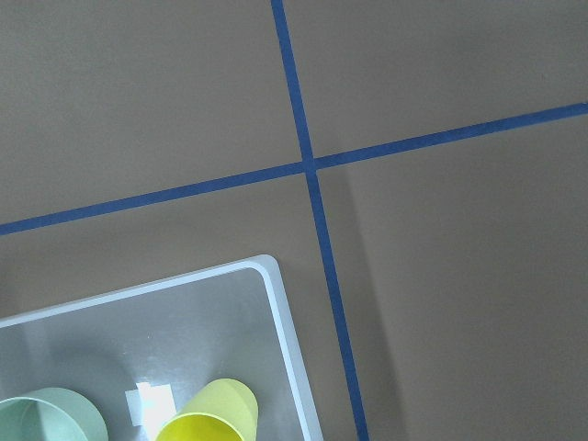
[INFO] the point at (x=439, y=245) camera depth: 36 cm.
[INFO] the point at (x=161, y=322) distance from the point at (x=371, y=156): 24 cm.
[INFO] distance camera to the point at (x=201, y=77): 37 cm.
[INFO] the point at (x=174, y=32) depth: 37 cm.
